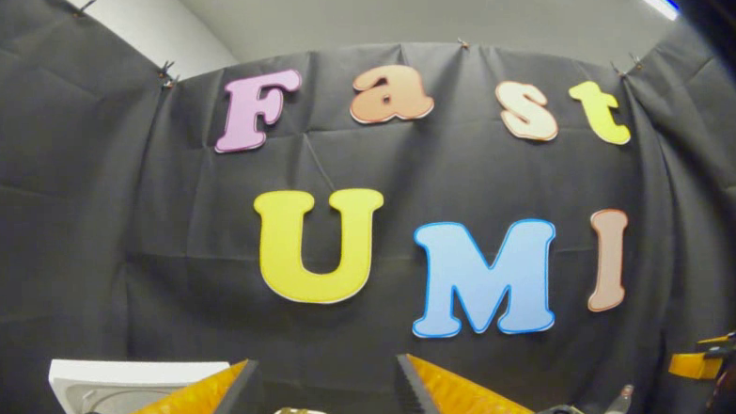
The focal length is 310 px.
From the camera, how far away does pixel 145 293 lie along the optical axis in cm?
74.2

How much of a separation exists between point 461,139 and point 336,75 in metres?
0.49

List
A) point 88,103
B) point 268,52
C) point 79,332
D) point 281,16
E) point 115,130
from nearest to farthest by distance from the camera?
point 79,332
point 88,103
point 115,130
point 281,16
point 268,52

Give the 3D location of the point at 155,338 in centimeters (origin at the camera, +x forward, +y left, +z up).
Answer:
(70.4, 68.0, -47.6)

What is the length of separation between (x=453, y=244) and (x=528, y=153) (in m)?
0.36

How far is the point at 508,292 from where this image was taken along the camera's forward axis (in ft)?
2.17

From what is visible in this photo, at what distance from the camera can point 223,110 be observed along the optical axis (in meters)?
0.93

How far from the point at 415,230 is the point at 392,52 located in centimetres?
72.2

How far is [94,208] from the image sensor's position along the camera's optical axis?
64.6 cm

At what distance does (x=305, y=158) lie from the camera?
85.1 centimetres

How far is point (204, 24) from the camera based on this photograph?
170.1 centimetres

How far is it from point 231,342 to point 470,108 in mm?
1027

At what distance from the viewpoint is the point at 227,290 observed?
73.8 centimetres

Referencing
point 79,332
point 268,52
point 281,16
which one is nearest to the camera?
point 79,332

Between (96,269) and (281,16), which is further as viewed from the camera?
(281,16)

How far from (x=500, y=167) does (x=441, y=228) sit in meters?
0.25

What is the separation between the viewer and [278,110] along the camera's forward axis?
2.988ft

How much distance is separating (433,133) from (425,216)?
0.27 meters

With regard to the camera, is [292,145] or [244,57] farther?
[244,57]

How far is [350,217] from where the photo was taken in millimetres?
766

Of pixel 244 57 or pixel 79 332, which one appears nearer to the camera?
pixel 79 332

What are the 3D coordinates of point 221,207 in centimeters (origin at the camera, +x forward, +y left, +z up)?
(81.4, 43.2, 0.5)

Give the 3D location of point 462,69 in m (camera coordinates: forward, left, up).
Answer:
(0.862, -0.325, 0.515)
